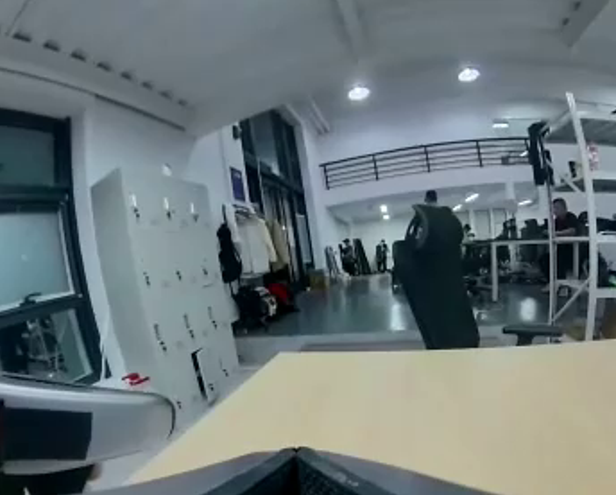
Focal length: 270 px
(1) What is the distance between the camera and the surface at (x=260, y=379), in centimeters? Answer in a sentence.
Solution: The camera sees the surface at (x=260, y=379) at a depth of 58.4 cm.
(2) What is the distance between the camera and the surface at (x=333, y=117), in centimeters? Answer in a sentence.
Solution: The camera sees the surface at (x=333, y=117) at a depth of 490.4 cm.
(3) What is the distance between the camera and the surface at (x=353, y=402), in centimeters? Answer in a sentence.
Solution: The camera sees the surface at (x=353, y=402) at a depth of 44.3 cm.
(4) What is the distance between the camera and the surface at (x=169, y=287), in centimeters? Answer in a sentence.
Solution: The camera sees the surface at (x=169, y=287) at a depth of 169.6 cm.
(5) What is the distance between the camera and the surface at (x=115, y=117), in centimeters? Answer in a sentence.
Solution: The camera sees the surface at (x=115, y=117) at a depth of 191.7 cm.
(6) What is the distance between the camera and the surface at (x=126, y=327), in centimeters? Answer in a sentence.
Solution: The camera sees the surface at (x=126, y=327) at a depth of 153.1 cm.
